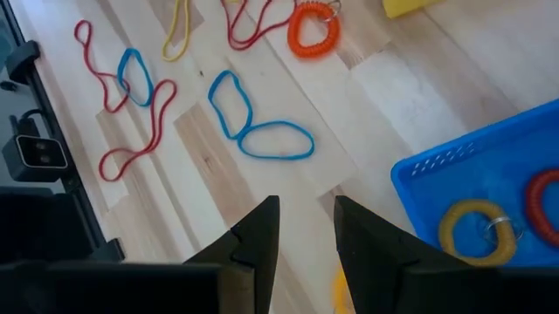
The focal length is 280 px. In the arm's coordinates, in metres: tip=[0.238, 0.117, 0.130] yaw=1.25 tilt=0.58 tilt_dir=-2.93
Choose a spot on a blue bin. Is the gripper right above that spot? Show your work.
Blue bin: pixel (476, 188)
Spot straight below the gripper: (345, 201)
Error right in the image ≈ 0.099 m
Error up in the image ≈ 0.011 m
Image right, in the arm's axes = (cos(yaw), sin(yaw)) = (cos(1.25), sin(1.25)) = (0.315, 0.949)
Image up, in the arm's axes = (-sin(yaw), cos(yaw)) = (-0.949, 0.315)
Move = error right × image right + error up × image up = 0.099 × (0.315, 0.949) + 0.011 × (-0.949, 0.315) = (0.021, 0.097) m
New position = tip + move = (0.238, 0.117) + (0.021, 0.097) = (0.259, 0.214) m
Length of the move = √(0.021² + 0.097²) = 0.099 m
Lined up (within 0.02 m)? 0.099 ≥ 0.02, so no
